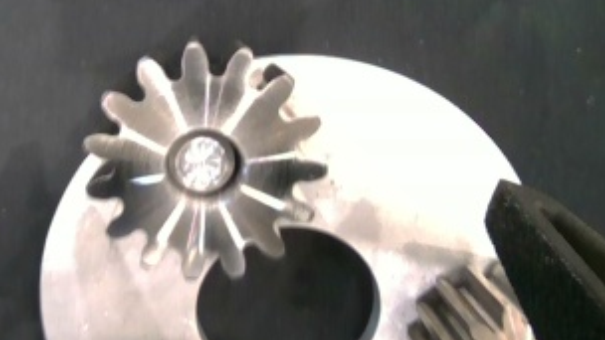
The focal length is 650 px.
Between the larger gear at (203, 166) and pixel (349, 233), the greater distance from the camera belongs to pixel (349, 233).
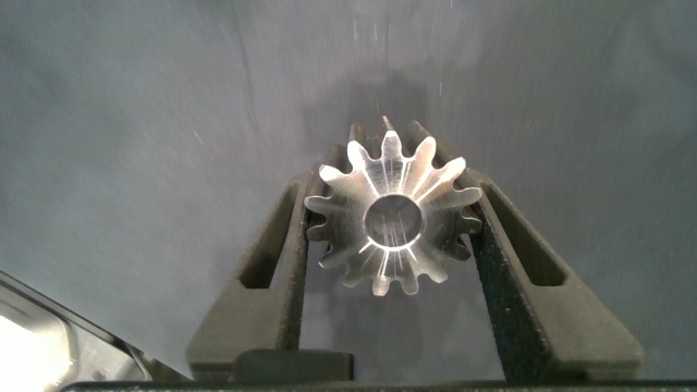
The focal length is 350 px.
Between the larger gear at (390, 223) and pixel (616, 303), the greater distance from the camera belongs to pixel (616, 303).
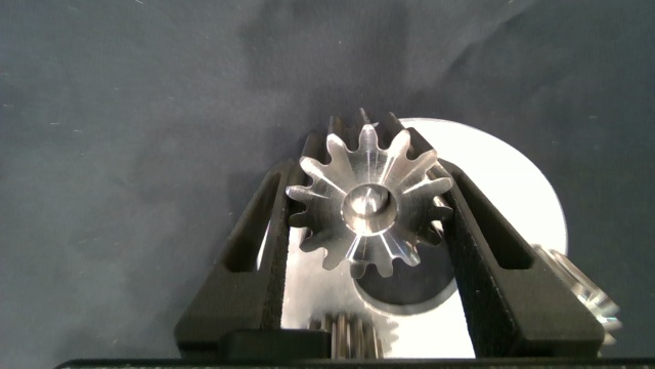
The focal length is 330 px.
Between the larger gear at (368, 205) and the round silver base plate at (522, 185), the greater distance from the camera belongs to the round silver base plate.
